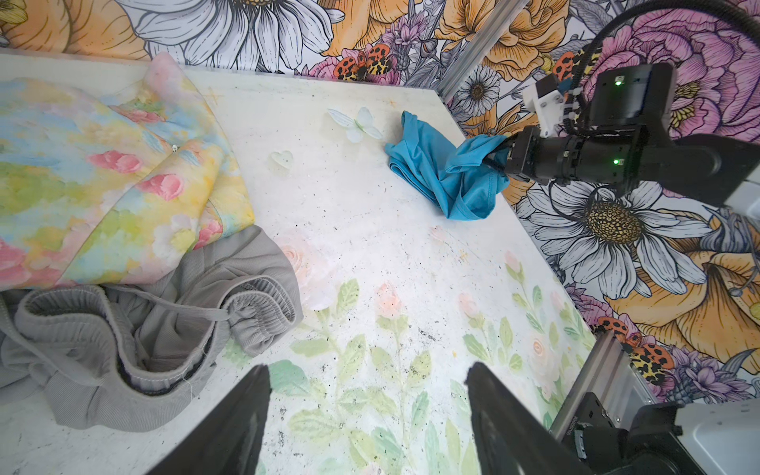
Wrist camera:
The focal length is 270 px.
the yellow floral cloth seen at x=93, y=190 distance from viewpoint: 0.21 m
